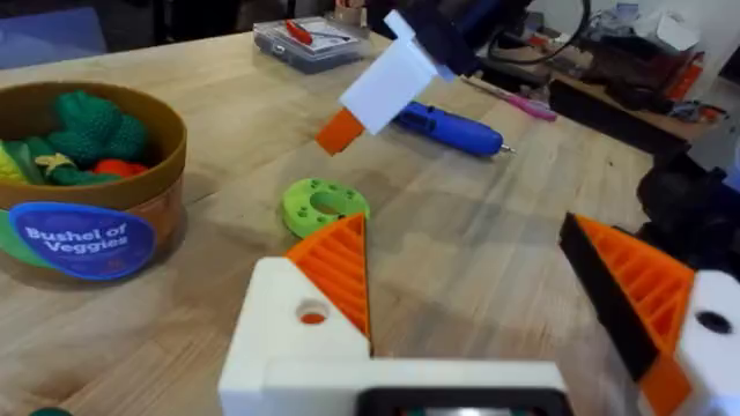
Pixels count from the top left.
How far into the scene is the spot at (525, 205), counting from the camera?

561 mm

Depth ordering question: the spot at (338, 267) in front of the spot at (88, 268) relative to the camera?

yes

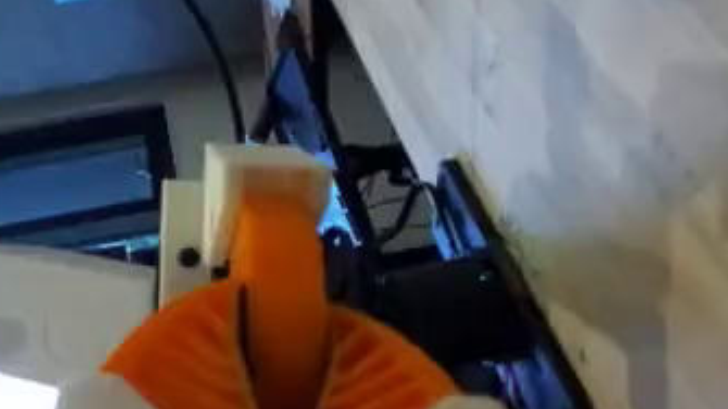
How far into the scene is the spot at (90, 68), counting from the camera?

3814 mm

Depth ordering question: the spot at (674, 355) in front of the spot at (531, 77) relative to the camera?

yes

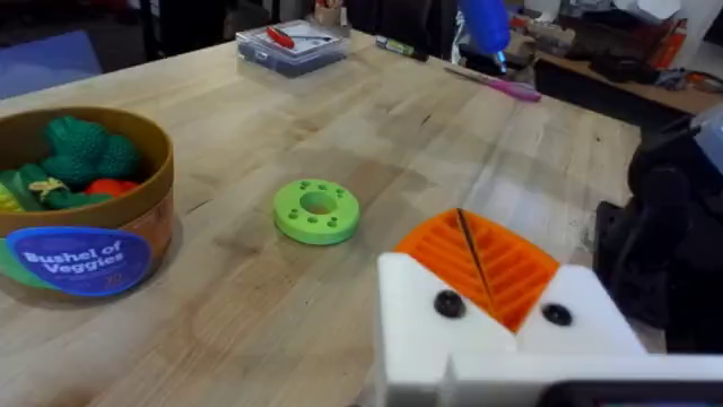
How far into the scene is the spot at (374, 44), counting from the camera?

957 mm

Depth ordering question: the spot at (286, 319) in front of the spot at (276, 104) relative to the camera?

yes

